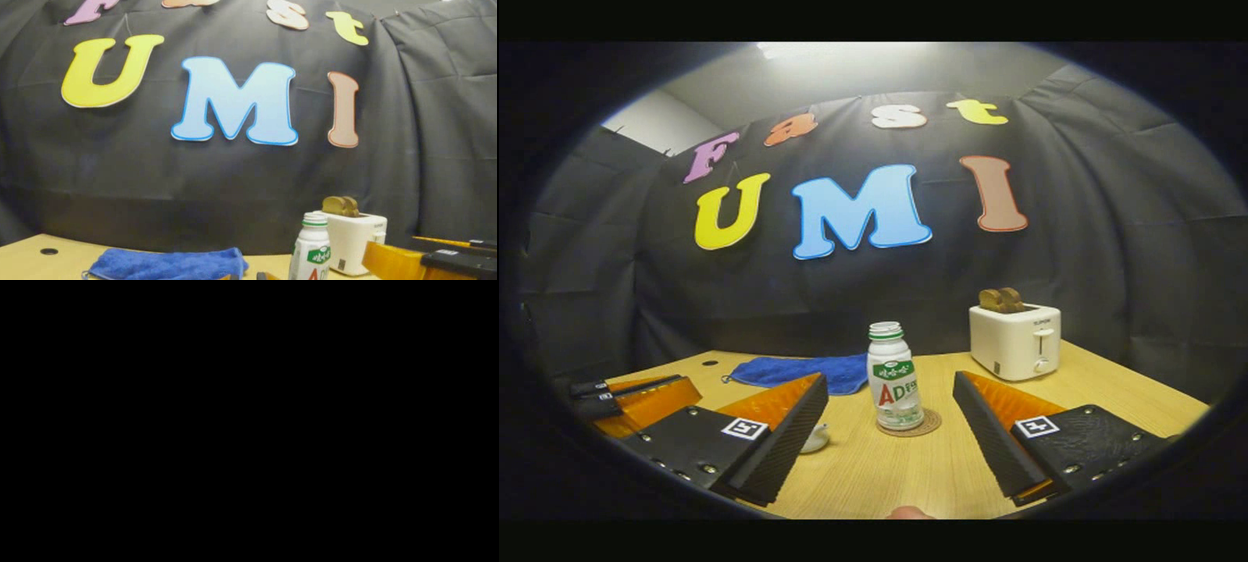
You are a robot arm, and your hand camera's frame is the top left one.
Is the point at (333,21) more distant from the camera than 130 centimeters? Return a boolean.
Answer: false
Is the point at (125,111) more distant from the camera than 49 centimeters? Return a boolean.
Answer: true
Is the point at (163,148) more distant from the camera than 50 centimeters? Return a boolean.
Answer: true
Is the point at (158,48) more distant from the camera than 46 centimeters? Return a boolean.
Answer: true
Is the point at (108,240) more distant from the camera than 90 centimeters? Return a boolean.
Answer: false
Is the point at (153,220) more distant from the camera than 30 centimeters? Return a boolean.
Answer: true
